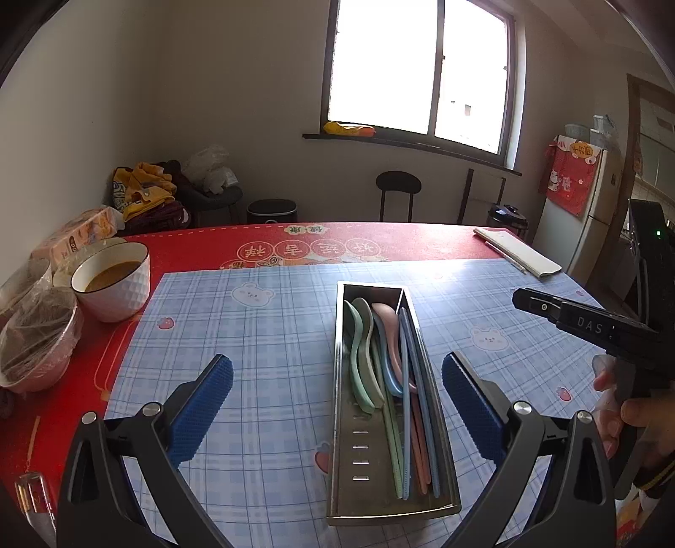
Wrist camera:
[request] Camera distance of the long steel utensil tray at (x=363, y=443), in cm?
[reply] 20.1 centimeters
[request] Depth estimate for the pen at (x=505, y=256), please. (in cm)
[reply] 56.1 centimeters
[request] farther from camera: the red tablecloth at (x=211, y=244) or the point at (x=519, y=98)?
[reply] the point at (x=519, y=98)
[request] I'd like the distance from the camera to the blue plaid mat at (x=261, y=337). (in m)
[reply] 0.303 meters
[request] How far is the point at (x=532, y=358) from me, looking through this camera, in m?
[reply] 0.285 meters
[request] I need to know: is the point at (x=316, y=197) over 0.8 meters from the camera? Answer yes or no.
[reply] yes
